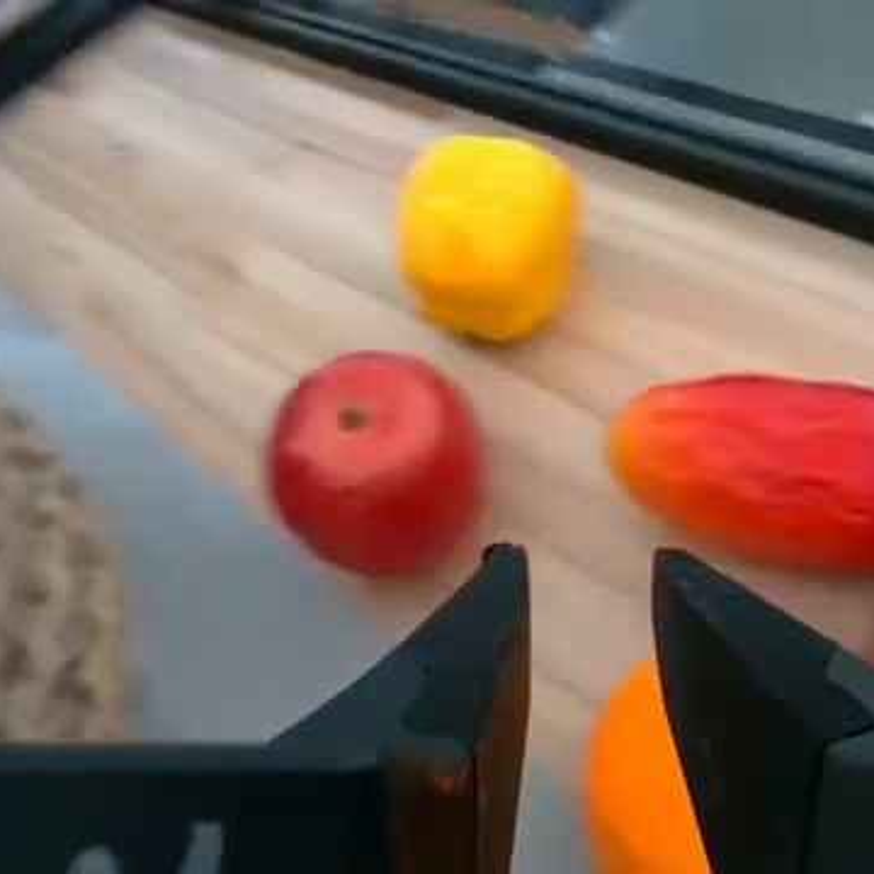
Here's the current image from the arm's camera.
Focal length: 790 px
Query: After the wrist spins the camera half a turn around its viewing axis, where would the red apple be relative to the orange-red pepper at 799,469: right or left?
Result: right
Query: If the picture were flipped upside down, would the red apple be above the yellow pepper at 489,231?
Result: yes
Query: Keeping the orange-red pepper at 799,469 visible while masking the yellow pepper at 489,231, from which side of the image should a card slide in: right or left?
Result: left
